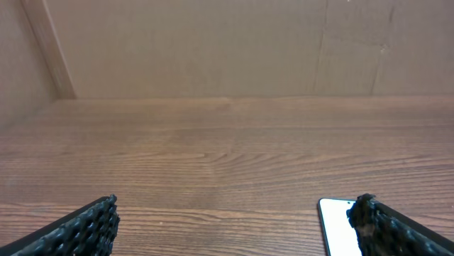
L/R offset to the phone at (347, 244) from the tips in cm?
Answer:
Right 4.7 cm
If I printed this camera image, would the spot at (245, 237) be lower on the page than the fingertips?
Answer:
Yes
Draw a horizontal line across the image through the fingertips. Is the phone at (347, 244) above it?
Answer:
No
